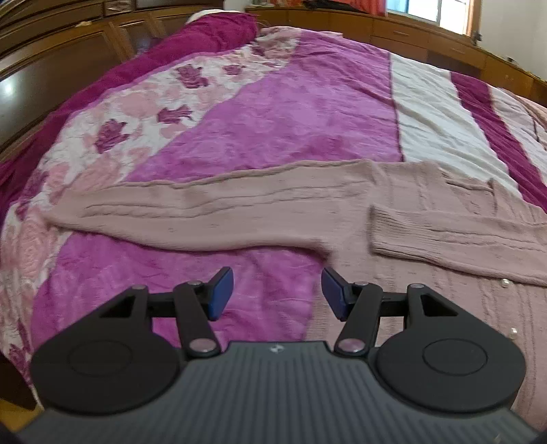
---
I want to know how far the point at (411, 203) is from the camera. about 12.5 inches
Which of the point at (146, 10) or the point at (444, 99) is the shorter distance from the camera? the point at (444, 99)
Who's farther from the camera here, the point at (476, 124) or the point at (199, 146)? the point at (476, 124)
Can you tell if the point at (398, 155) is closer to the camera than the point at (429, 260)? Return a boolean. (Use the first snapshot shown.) false
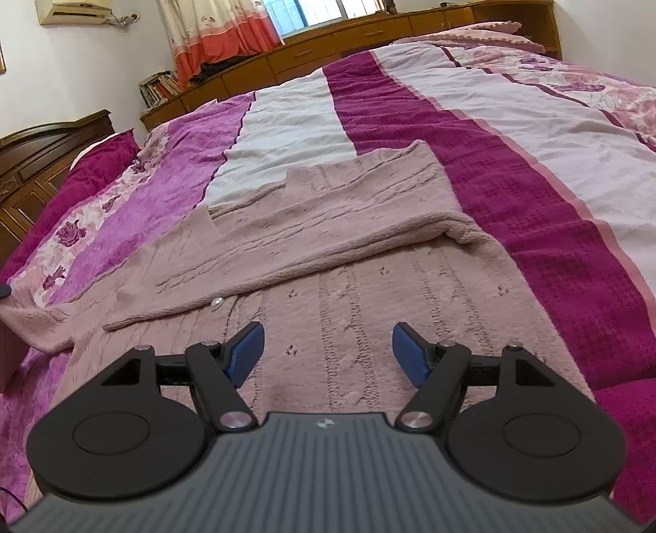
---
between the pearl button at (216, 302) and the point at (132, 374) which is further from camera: the pearl button at (216, 302)
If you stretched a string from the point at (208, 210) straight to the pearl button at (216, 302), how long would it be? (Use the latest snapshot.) about 8.8 inches
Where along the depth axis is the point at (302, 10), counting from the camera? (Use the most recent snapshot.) about 85.1 inches
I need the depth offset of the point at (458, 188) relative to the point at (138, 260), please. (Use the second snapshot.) about -5.0 inches
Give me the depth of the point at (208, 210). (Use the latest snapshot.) about 16.7 inches
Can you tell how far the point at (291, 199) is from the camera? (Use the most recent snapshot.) about 14.3 inches
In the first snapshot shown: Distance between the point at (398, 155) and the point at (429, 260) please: about 9.1 inches
